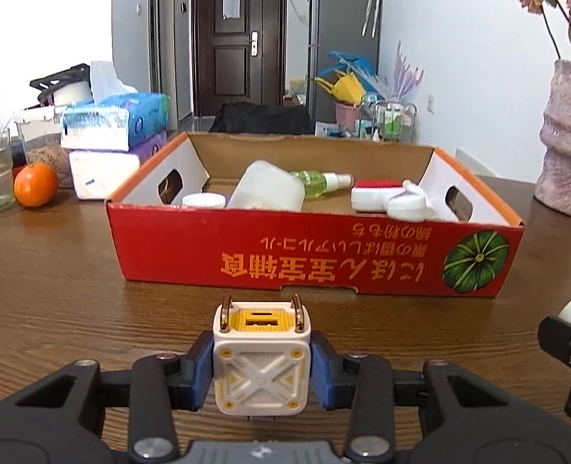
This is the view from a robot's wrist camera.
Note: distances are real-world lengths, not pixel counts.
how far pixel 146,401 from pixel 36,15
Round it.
124 in
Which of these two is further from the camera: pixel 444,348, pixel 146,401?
pixel 444,348
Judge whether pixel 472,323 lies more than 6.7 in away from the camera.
yep
